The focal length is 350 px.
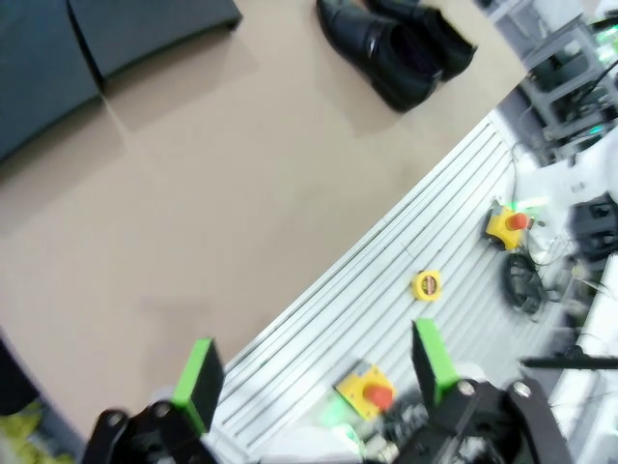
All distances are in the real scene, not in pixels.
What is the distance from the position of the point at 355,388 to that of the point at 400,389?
14.0cm

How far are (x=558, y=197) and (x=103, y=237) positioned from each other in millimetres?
908

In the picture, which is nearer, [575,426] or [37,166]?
[37,166]

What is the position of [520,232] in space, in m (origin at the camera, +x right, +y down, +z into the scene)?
(0.479, -0.012, 0.704)

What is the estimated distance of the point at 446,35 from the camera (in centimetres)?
52.4

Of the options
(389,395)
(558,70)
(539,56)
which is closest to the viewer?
(389,395)

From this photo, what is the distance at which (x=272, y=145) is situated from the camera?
0.47m

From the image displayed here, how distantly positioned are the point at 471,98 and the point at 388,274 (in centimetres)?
39.9

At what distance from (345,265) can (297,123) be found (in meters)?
0.27

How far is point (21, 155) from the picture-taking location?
0.35 meters

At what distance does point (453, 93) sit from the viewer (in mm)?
612

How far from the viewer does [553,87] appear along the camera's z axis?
6.569ft

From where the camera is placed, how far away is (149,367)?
37.2 cm

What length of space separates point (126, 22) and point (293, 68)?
10.22 inches

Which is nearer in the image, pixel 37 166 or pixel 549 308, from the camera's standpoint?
pixel 37 166

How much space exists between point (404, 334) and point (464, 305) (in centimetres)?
17.1

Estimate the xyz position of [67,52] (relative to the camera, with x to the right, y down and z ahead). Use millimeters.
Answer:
(-300, -228, 315)

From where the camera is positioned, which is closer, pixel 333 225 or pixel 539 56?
pixel 333 225

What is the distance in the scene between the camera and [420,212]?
0.70 meters

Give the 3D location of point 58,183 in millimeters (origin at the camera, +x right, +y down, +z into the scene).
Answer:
(-323, -70, 365)

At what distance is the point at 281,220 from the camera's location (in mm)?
457

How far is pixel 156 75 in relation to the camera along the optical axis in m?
0.43

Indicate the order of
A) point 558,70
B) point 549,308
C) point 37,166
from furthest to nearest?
point 558,70, point 549,308, point 37,166
